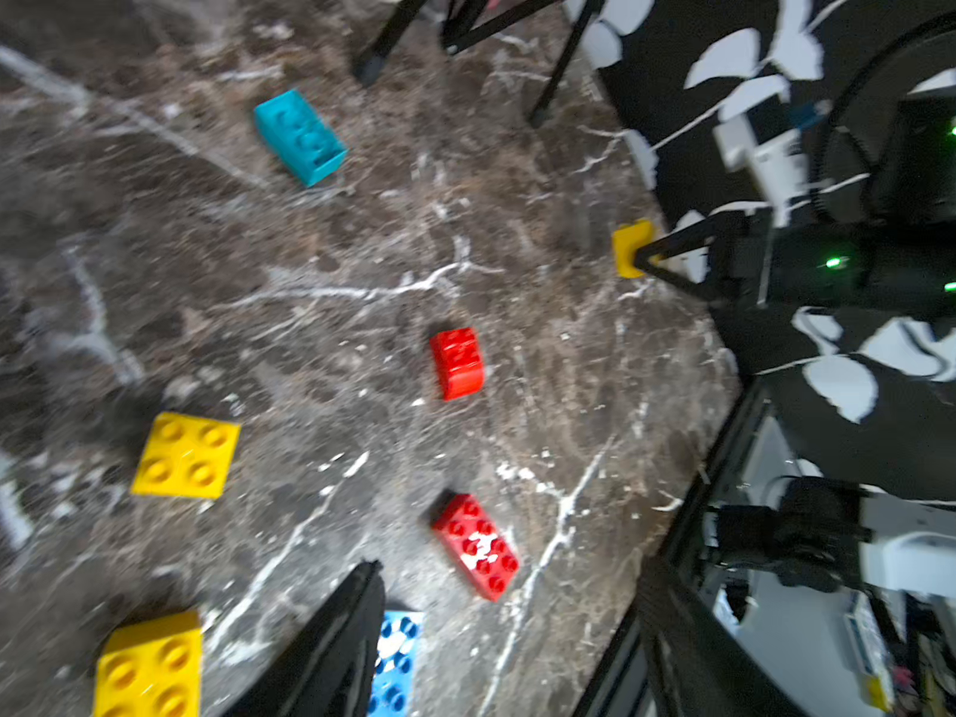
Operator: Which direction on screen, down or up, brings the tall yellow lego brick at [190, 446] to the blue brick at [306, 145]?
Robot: Up.
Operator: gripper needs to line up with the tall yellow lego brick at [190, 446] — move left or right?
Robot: Left.
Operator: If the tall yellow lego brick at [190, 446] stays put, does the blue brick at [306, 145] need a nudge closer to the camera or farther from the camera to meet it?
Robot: Closer.
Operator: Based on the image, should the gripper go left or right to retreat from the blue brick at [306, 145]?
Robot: Right.
